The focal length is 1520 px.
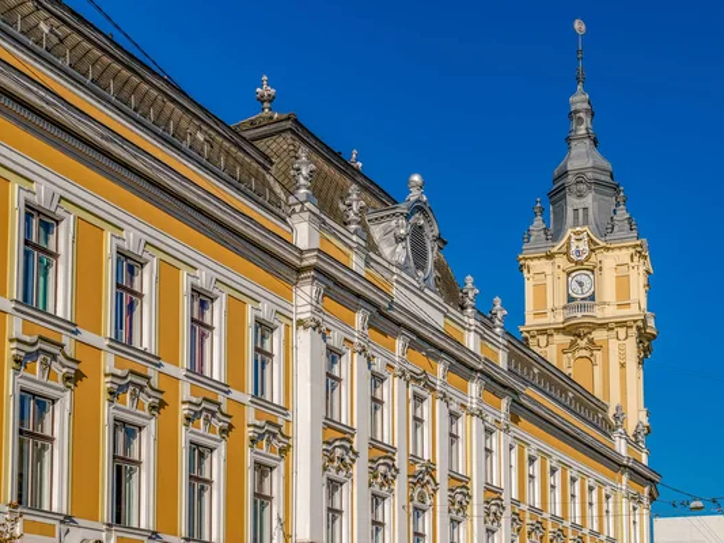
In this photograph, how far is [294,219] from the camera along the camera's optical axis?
1455 inches

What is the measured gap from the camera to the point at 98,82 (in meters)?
31.2

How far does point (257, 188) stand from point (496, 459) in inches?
632

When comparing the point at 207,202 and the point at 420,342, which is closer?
the point at 207,202

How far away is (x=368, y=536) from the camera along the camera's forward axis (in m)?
38.5

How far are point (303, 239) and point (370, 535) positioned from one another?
7.89 metres

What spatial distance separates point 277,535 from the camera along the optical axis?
113 feet

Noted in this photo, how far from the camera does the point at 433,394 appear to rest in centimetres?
4399

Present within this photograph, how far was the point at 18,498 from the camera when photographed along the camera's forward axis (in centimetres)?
2557

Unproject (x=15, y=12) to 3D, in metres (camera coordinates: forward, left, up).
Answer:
(29.32, 6.66, 4.97)

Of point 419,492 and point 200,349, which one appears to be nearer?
point 200,349

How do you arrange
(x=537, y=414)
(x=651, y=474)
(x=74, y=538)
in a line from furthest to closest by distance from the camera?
(x=651, y=474) > (x=537, y=414) > (x=74, y=538)

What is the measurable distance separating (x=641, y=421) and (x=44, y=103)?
5483cm

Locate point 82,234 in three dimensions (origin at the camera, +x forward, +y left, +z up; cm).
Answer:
(2843, 521, 70)

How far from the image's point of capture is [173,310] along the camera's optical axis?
31.3m

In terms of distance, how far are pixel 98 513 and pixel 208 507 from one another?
4.54 meters

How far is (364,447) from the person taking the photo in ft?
127

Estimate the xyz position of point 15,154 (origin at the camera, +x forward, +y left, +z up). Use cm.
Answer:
(2668, 606, 205)

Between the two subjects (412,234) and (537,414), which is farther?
(537,414)

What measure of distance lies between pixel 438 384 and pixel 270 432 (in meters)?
10.6

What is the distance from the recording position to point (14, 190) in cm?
2659

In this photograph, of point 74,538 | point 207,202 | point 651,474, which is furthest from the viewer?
point 651,474

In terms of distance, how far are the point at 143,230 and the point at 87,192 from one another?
2095mm
